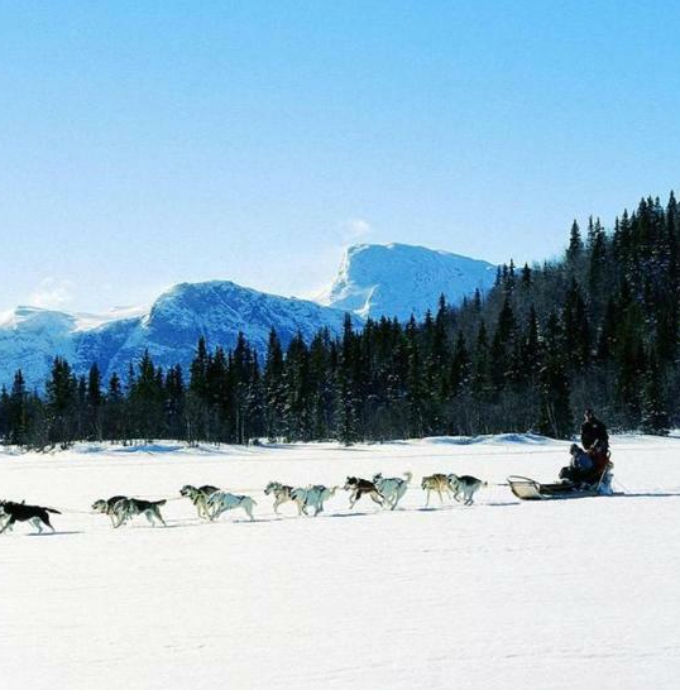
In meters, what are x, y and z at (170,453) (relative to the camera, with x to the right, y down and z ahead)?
(-13.06, 8.38, 68.06)

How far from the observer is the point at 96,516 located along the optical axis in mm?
21304

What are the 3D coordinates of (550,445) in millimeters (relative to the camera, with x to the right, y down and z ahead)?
(16424, 7887, 68290)

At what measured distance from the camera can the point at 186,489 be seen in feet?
77.0

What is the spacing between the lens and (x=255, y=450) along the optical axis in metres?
73.5

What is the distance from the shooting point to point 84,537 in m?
17.1

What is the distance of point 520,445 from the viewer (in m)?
67.5

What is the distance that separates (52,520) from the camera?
811 inches

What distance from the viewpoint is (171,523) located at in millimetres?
19607

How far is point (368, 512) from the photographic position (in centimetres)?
2130

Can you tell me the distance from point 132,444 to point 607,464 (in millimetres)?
56644

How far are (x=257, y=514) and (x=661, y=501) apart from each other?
10.0m

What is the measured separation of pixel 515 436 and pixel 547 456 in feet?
68.4

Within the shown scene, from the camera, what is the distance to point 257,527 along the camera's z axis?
59.9ft

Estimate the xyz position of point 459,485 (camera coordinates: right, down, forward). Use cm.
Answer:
(304, 360, 2227)
